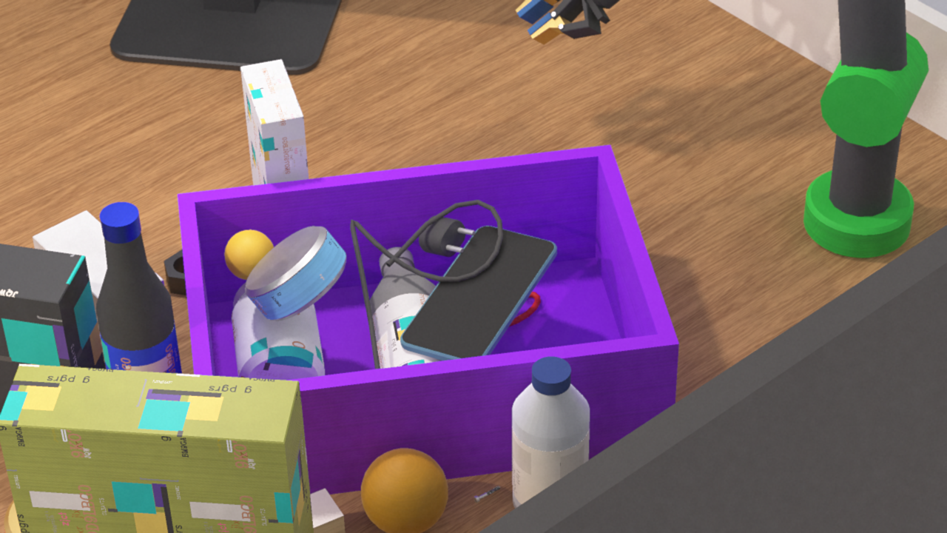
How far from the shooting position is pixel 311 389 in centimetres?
166.5

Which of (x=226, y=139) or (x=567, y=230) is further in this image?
(x=226, y=139)

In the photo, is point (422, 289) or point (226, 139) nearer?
point (422, 289)

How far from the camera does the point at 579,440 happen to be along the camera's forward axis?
1662 millimetres

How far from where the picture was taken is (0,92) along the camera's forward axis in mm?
2166

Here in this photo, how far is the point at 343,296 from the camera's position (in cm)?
192.1

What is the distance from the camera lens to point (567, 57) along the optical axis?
2197 millimetres

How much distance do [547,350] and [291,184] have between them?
0.30 m

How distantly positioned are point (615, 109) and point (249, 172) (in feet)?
1.21

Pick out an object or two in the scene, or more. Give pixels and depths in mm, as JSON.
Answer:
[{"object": "ball", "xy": [404, 491], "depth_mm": 1663}]

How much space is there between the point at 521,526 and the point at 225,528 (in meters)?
0.51

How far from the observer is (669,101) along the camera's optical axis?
2.14 metres

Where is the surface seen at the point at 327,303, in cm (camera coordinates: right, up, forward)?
(-13.0, -3.3, 191.5)

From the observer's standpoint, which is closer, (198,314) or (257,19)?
(198,314)

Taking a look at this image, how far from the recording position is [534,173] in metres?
1.88

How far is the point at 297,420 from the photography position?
145.6 cm

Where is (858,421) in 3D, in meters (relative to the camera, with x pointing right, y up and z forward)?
(0.208, -0.084, 1.159)

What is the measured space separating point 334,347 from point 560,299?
0.678 ft
